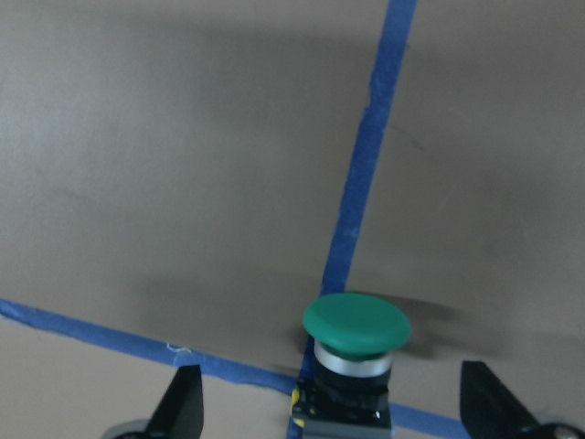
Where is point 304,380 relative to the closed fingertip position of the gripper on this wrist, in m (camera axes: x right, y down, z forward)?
(-0.008, 0.009, 0.017)

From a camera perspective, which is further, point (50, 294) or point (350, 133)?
point (50, 294)

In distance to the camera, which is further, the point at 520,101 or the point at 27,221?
the point at 27,221

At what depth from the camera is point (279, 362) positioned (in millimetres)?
183

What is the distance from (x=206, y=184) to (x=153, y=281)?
4.9 centimetres

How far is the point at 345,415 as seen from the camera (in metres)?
0.15

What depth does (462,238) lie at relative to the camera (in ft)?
0.55

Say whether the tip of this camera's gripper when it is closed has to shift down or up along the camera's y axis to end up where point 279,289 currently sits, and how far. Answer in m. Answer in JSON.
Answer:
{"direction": "up", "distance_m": 0.029}

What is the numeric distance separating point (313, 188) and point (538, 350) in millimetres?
113

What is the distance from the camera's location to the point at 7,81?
17.8 centimetres

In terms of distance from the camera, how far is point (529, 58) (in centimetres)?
15.7

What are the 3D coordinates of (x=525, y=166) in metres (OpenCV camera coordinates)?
(0.089, -0.021, 0.163)

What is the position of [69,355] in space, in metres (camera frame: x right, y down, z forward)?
(-0.102, 0.061, 0.193)

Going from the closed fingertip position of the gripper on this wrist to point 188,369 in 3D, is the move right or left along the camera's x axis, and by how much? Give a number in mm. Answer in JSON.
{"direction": "left", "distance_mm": 48}

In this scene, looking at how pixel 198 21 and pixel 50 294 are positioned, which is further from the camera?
pixel 50 294

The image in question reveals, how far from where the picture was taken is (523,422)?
4.32 inches

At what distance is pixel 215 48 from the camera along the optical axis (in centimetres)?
16.8

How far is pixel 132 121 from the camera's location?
0.575ft

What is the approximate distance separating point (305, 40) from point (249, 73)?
0.99 inches

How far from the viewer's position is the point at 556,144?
16.1 cm

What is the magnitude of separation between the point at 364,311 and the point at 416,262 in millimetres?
33

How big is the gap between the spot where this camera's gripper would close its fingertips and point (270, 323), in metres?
0.03

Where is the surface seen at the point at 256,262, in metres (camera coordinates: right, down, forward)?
(-0.016, 0.017, 0.177)

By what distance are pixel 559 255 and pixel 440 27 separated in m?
0.10

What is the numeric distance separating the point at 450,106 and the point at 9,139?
0.601ft
